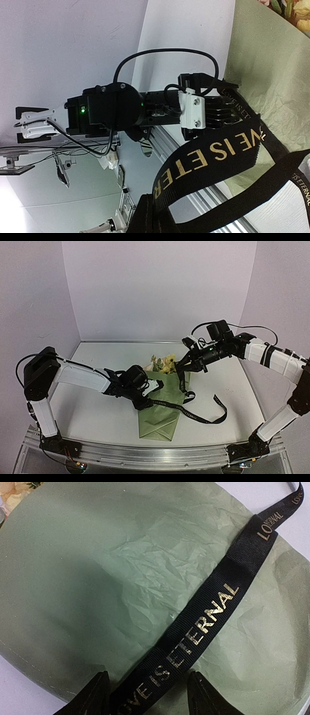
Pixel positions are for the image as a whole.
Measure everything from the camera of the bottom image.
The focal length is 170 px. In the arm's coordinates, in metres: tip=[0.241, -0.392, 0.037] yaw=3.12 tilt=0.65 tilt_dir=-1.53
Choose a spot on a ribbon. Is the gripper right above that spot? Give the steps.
Ribbon: at (208, 613)
Spot straight below the gripper: (151, 679)
Gap right in the picture ≈ 0.034 m
Gap up in the picture ≈ 0.041 m
Picture right, in the arm's axes = (cos(yaw), sin(yaw)) = (cos(3.12), sin(3.12)) = (-1.000, 0.022)
Picture up, in the arm's axes = (-sin(yaw), cos(yaw)) = (-0.022, -1.000)
Move = gap right × picture right + gap up × picture up = 0.034 × (-1.000, 0.022) + 0.041 × (-0.022, -1.000) = (-0.035, -0.040) m
New position = tip + move = (0.241, -0.392) + (-0.035, -0.040) = (0.206, -0.432) m
Length of the move = √((-0.035)² + (-0.040)²) = 0.053 m
Lined up (within 0.02 m)? 0.053 ≥ 0.02, so no
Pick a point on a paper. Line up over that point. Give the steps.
Paper: at (97, 579)
Spot straight below the gripper: (151, 679)
Gap right in the picture ≈ -0.032 m
Gap up in the picture ≈ 0.061 m
Picture right, in the arm's axes = (cos(yaw), sin(yaw)) = (cos(3.12), sin(3.12)) = (-1.000, 0.022)
Picture up, in the arm's axes = (-sin(yaw), cos(yaw)) = (-0.022, -1.000)
Move = gap right × picture right + gap up × picture up = -0.032 × (-1.000, 0.022) + 0.061 × (-0.022, -1.000) = (0.031, -0.062) m
New position = tip + move = (0.241, -0.392) + (0.031, -0.062) = (0.272, -0.454) m
Length of the move = √(0.031² + (-0.062)²) = 0.069 m
Lined up before the move (within 0.02 m)? 0.069 ≥ 0.02, so no
